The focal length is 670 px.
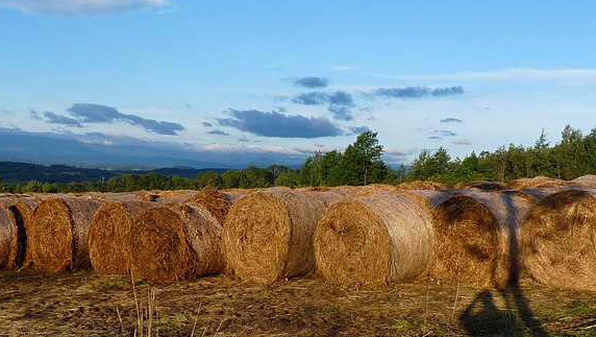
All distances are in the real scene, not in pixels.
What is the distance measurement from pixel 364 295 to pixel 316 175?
152 feet

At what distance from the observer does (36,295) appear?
415 inches

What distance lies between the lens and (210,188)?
44.0 ft

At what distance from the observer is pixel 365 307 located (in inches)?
367

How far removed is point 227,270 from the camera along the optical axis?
12.4m

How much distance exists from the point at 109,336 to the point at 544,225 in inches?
296

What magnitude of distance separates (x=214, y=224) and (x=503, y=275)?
17.3 ft

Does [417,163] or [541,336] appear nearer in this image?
[541,336]

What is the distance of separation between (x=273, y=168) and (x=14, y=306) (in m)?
53.7

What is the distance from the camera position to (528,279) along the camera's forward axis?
1182 cm

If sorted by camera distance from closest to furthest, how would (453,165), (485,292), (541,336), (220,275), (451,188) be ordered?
(541,336) < (485,292) < (220,275) < (451,188) < (453,165)

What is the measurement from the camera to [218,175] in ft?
195

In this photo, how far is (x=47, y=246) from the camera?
13.4 meters

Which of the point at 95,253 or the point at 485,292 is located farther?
the point at 95,253

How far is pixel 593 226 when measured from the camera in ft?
35.8

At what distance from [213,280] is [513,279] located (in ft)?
17.3

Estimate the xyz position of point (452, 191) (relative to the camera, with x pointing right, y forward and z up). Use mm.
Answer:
(3115, 13551, -463)

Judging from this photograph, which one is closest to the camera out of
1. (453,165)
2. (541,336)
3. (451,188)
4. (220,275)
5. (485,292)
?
(541,336)

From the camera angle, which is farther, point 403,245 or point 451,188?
point 451,188

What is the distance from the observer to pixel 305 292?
10.6 metres

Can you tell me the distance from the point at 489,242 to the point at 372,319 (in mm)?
3809

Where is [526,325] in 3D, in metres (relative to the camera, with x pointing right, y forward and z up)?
(2.72, 8.00, -1.86)

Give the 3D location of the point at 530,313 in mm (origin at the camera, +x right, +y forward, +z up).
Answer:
(3037, 8787, -1890)
